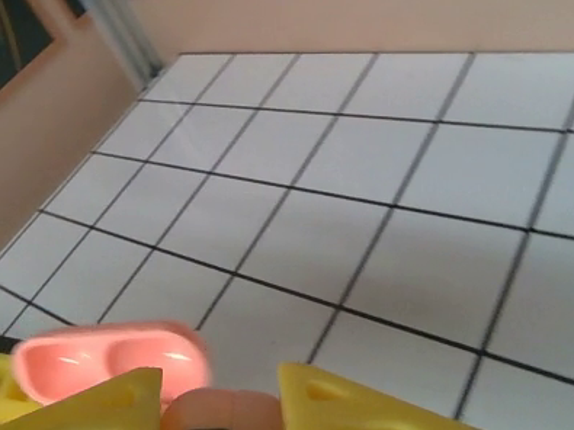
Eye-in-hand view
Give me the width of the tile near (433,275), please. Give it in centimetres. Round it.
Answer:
9 centimeters.
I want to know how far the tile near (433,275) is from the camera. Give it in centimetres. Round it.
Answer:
40 centimeters.
